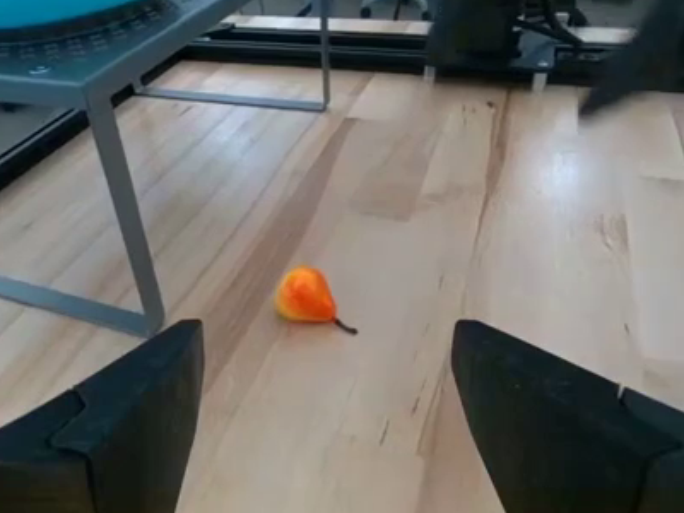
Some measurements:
**What forward distance along the gripper's pointing direction separates the fingertips from the tiny pear-shaped orange fruit at 305,305? (in cm) Tell me briefly.**
Roughly 18.6 centimetres ahead of the tips.

